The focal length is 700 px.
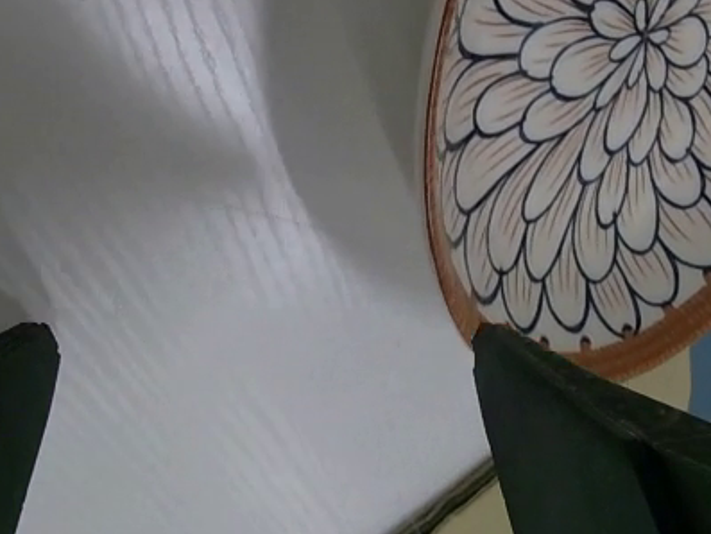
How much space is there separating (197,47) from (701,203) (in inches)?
7.25

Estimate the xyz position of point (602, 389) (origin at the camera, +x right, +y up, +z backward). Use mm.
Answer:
(36, -18, -107)

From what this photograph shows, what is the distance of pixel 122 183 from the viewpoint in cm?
14.3

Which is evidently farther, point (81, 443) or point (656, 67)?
point (656, 67)

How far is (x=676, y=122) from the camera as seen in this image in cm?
23.5

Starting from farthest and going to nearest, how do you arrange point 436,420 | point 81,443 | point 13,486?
point 436,420 > point 81,443 > point 13,486

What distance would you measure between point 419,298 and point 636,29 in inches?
3.82

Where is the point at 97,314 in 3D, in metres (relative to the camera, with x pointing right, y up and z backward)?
(-0.058, -0.011, -0.153)

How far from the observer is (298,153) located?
165mm

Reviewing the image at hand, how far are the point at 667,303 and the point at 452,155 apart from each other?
11.2 centimetres

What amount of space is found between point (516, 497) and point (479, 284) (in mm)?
74

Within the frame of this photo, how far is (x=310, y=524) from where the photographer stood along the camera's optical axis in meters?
0.23

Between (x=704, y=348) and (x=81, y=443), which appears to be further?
(x=704, y=348)

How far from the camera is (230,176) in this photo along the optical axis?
0.16 meters

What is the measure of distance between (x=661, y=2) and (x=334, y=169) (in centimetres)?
10.8

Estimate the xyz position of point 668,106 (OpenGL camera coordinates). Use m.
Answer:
(0.098, 0.051, -0.230)

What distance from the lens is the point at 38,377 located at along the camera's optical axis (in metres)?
0.14

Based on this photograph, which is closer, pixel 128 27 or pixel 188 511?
pixel 128 27

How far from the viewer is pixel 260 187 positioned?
16.3 cm

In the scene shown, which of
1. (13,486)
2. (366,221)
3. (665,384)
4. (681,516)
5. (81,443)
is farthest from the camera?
(665,384)

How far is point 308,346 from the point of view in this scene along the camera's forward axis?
7.70 inches

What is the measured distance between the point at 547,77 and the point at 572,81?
0.01m

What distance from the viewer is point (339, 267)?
0.619ft
